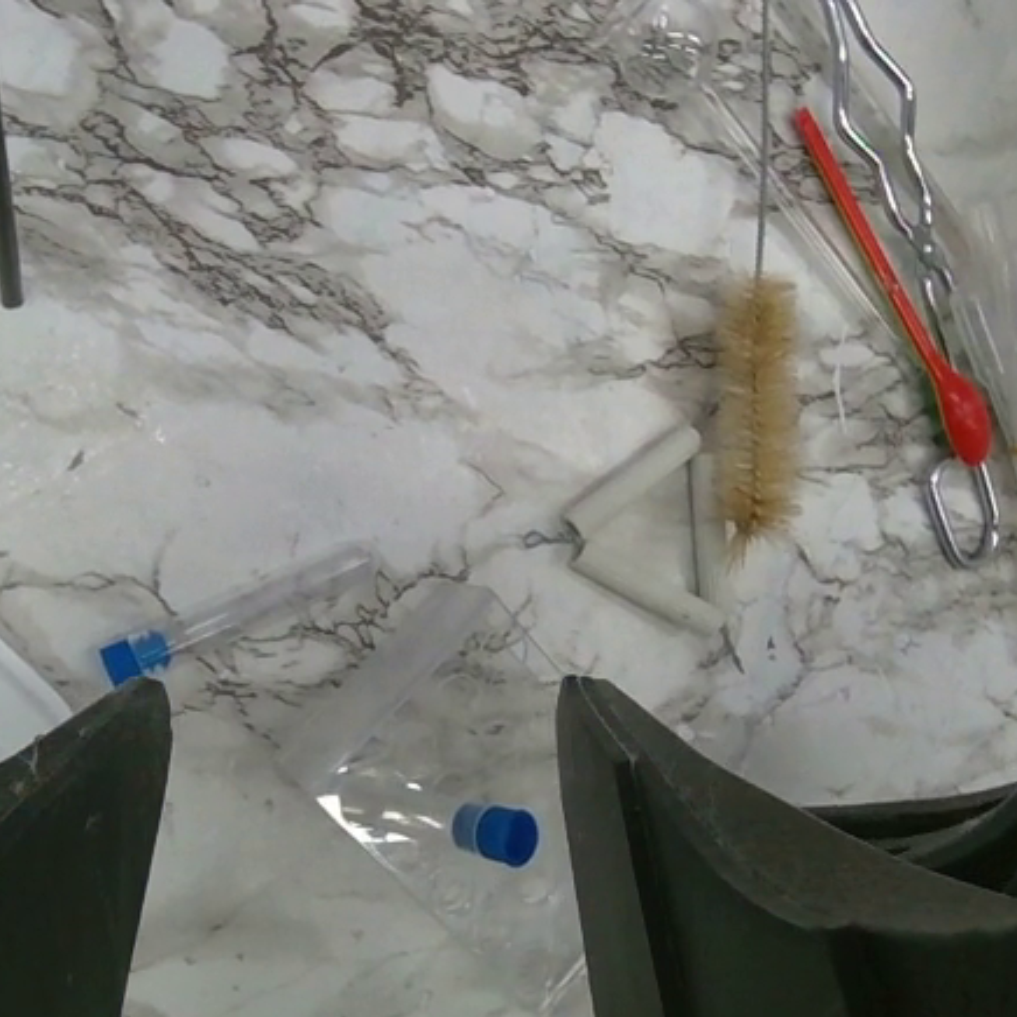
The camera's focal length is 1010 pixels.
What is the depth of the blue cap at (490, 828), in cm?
24.7
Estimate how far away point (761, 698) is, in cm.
36.0
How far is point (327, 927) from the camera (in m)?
0.308
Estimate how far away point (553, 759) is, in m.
0.331
